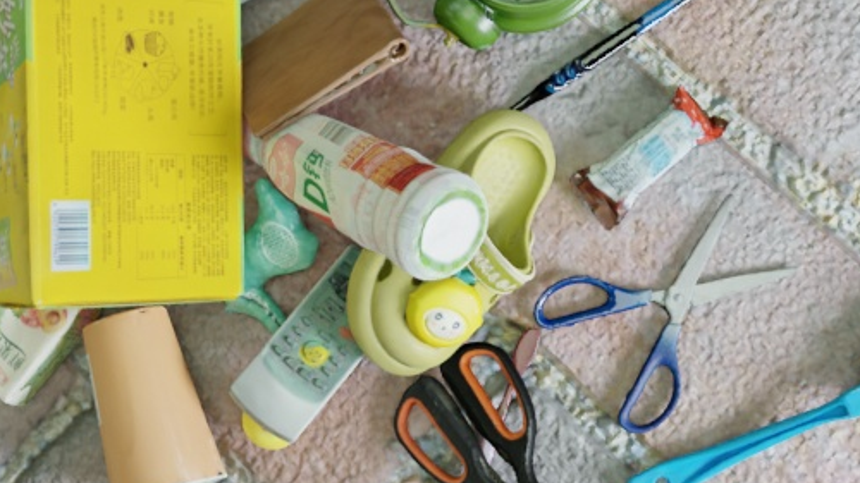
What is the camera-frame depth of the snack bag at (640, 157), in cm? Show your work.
Edges: (602, 224), (726, 119)
Real span across the view ≈ 10.6 cm
Apparent span = √((726 − 602)² + (224 − 119)²) = 162 px
Focal length ≈ 1580 px
Distance from the camera = focal length × real span ÷ apparent span = 1580 × 10.6 ÷ 162 = 103.4 cm
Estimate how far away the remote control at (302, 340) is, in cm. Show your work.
Edges: (360, 250), (235, 400)
Real span across the view ≈ 12.9 cm
Apparent span = √((360 − 235)² + (400 − 250)²) = 195 px
Distance from the camera = focal length × real span ÷ apparent span = 1580 × 12.9 ÷ 195 = 104.5 cm
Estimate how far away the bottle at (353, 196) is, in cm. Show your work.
Edges: (248, 134), (467, 263)
Real span across the view ≈ 16.0 cm
Apparent span = √((467 − 248)² + (263 − 134)²) = 254 px
Distance from the camera = focal length × real span ÷ apparent span = 1580 × 16.0 ÷ 254 = 99.5 cm
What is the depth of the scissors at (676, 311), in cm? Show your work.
Edges: (785, 266), (630, 433)
Real span across the view ≈ 15.0 cm
Apparent span = √((785 − 630)² + (433 − 266)²) = 228 px
Distance from the camera = focal length × real span ÷ apparent span = 1580 × 15.0 ÷ 228 = 103.9 cm
